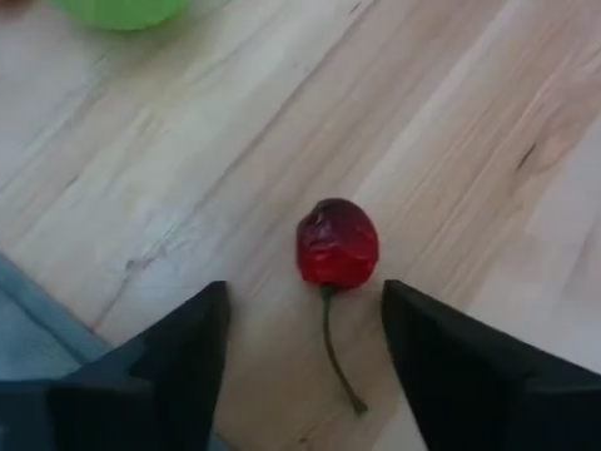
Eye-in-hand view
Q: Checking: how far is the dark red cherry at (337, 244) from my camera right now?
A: 0.10 meters
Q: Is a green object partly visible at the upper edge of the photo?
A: Yes, it is.
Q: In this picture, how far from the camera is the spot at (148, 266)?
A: 0.11 meters
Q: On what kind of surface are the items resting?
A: The items are resting on a light wooden surface with visible grain.
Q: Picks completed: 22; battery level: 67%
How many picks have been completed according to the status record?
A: According to the record, 22 picks have been completed.
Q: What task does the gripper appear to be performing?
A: Picking up a cherry
